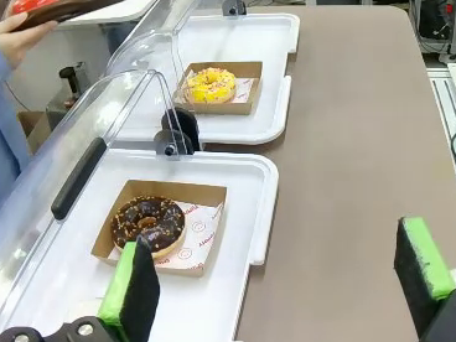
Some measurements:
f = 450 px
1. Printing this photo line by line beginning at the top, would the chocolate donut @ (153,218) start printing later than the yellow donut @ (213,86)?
yes
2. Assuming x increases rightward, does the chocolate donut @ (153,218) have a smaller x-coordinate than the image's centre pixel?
yes
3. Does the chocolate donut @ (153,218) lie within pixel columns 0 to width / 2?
yes
